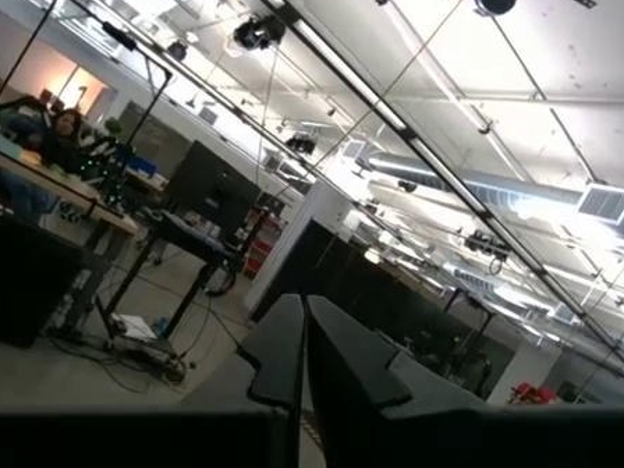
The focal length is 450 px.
<question>Looking at this photo, is the spot at pixel 517,106 farther from the camera than the spot at pixel 446,302?
[A] No
[B] Yes</question>
<answer>A</answer>
<question>What's the depth to the spot at pixel 135,20?
[A] 6.25 meters
[B] 14.80 meters
[C] 4.06 meters
[D] 9.62 meters</question>
<answer>C</answer>
<question>Out of the spot at pixel 185,194 and the spot at pixel 282,174, which is closer in?
[A] the spot at pixel 282,174
[B] the spot at pixel 185,194</question>
<answer>B</answer>
